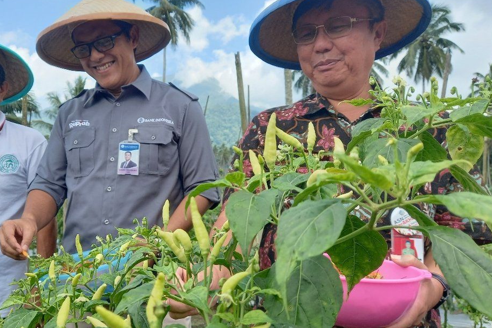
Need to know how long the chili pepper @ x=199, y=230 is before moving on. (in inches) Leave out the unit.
2.5

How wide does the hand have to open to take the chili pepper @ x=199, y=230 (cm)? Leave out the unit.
1.4

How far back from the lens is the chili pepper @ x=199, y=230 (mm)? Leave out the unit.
657

